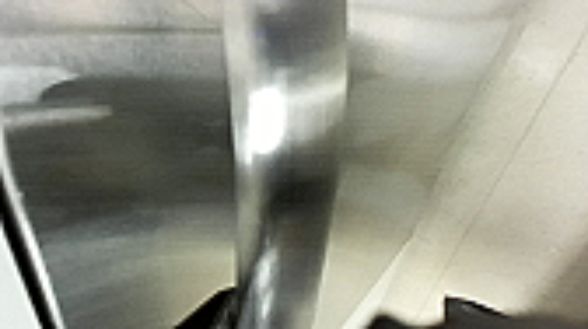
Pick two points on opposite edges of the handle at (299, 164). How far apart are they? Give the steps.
Physical size ≈ 3.7 cm
Endpoints: (236, 164), (337, 164)
Apparent size = 337 − 236 = 101 px
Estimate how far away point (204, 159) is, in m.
0.148
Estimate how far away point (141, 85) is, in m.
0.115
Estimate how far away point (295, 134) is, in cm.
10.1
